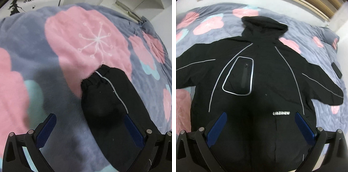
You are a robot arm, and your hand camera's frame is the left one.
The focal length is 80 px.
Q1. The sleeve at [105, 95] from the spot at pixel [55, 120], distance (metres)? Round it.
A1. 0.08 metres.

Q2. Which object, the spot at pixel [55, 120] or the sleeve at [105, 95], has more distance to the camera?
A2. The sleeve at [105, 95].

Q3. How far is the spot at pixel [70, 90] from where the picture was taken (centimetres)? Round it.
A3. 12 centimetres.

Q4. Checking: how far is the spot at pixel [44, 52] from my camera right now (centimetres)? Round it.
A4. 12 centimetres.

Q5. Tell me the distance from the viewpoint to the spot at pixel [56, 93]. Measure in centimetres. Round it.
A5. 11 centimetres.

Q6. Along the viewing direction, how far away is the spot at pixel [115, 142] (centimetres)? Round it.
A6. 11 centimetres.

